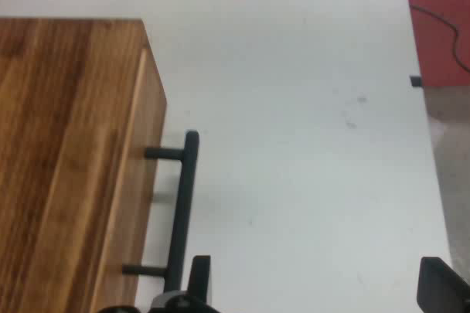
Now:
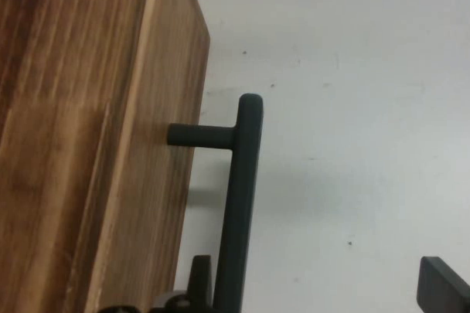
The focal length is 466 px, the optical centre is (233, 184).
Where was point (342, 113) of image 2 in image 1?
[247, 148]
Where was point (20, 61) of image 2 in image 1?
[71, 105]
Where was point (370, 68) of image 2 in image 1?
[264, 123]
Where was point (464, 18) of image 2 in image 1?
[317, 96]
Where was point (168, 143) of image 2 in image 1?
[144, 156]
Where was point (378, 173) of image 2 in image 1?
[268, 182]
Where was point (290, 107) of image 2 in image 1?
[216, 144]
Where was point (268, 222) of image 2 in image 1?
[203, 211]
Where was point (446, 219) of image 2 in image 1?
[305, 207]
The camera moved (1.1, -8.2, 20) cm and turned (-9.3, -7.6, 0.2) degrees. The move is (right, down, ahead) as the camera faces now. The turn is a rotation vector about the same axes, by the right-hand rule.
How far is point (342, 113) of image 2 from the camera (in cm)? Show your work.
Same point in image 1: (247, 148)
Lens distortion: small
Corrected for the turn = (247, 148) rotated by (9.3, 7.6, -0.2) degrees = (311, 69)
Shift in y = 69 - 113 = -44 px
Pixels from centre = 69 - 184 = -115 px
Depth = (focal length * move down - pixels from centre * move ahead) / shift = (466 * (-8.2) - (-115) * 20) / (-44) = (-3821.2 - (-2300)) / (-44) = -1521.2 / (-44) = 34.6 cm
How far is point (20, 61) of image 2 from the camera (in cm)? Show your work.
Same point in image 1: (71, 105)
Lens distortion: small
Corrected for the turn = (71, 105) rotated by (9.3, 7.6, -0.2) degrees = (132, 29)
Shift in x = 132 - 20 = 112 px
Pixels from centre = 132 - 233 = -101 px
Depth = (focal length * move right - pixels from centre * move ahead) / shift = (466 * 1.1 - (-101) * 20) / 112 = (512.6 - (-2020)) / 112 = 2532.6 / 112 = 22.6 cm
